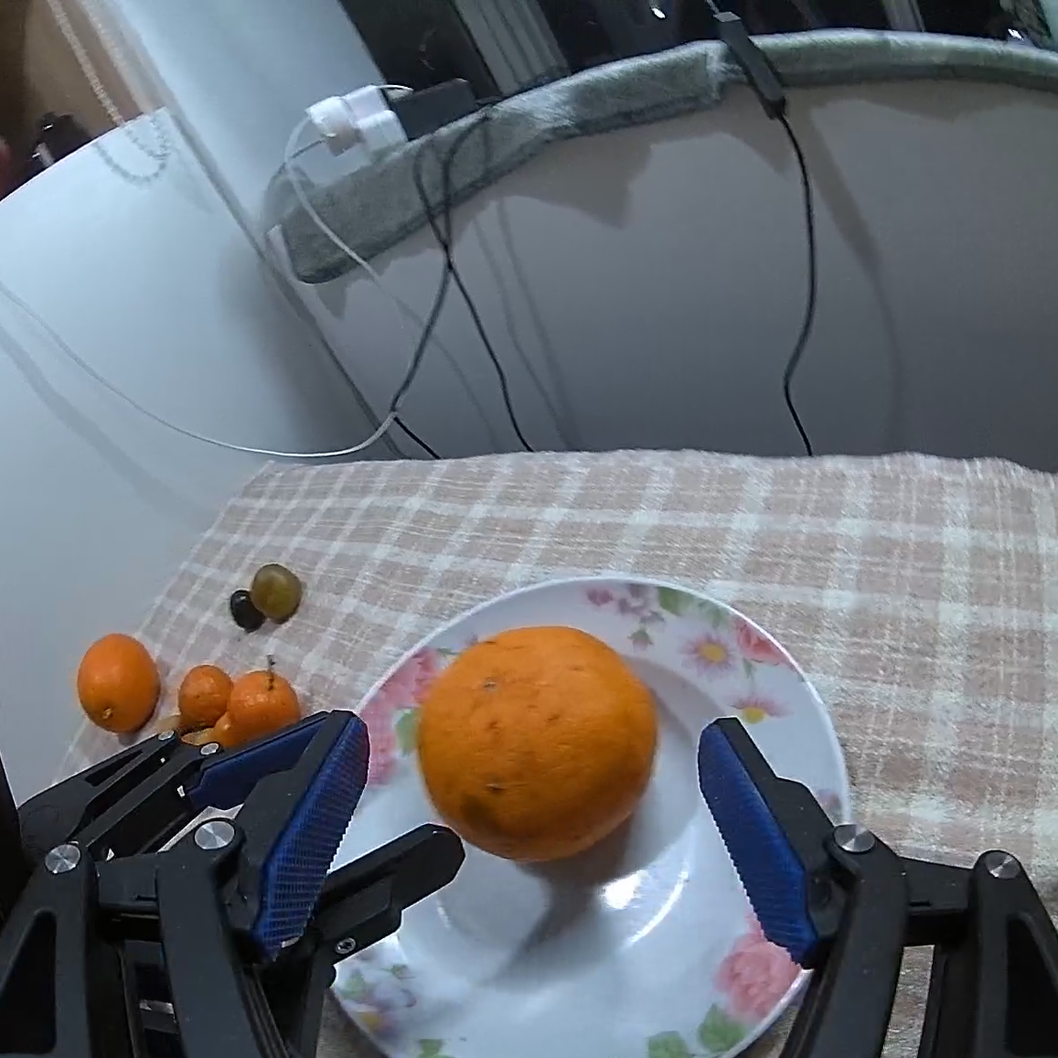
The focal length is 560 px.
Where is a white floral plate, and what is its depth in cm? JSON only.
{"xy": [616, 987], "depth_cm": 13.3}
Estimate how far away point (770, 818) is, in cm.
7.9
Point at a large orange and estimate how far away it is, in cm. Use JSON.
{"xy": [539, 742], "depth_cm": 13.9}
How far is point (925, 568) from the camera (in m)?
0.185
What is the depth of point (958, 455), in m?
0.338
